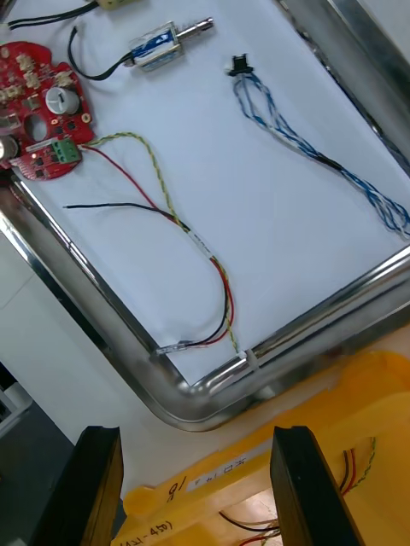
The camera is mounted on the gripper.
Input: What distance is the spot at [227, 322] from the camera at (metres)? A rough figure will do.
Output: Roughly 0.25 metres from the viewpoint.
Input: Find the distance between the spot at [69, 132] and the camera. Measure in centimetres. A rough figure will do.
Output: 24 centimetres.
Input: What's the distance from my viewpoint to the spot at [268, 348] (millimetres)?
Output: The spot at [268, 348] sits about 249 millimetres away.
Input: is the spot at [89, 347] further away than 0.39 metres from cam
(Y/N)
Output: N
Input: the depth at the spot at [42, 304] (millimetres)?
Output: 299 millimetres or so.
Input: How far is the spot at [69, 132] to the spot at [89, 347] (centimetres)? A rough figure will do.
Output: approx 18 centimetres
